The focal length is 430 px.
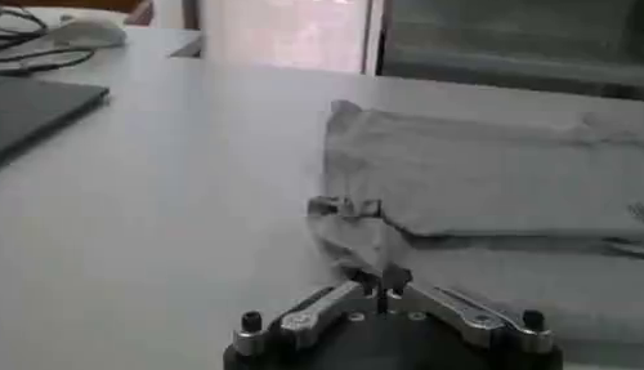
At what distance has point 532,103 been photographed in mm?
564

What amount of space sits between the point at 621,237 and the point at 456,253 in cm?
13.0

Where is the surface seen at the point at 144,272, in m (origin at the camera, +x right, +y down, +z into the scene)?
(-0.094, 0.047, 0.236)

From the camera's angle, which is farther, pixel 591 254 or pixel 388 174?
pixel 388 174

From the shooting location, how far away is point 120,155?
35.4cm

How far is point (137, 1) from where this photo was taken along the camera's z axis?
1489 millimetres

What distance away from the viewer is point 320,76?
1.963 ft

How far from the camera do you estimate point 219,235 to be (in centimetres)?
26.9

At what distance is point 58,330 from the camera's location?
201 millimetres

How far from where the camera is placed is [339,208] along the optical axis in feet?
0.900

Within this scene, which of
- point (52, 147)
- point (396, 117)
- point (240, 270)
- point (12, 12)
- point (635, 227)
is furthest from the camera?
point (12, 12)

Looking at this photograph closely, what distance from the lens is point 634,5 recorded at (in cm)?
134.9

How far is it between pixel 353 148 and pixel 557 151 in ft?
0.680

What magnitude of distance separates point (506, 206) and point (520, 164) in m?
0.092

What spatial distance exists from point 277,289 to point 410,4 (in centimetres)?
138.1

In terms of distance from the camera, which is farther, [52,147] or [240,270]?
[52,147]

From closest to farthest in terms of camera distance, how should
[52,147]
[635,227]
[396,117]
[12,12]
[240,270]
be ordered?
[240,270], [635,227], [52,147], [396,117], [12,12]

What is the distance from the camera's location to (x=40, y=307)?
212 millimetres

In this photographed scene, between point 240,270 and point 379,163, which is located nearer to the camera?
point 240,270

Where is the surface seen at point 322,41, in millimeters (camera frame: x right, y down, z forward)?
(5, -571, 1683)

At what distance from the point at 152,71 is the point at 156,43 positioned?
171 millimetres

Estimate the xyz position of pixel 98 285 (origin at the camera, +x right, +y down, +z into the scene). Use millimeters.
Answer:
(-113, 51, 226)

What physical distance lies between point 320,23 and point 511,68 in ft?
2.692
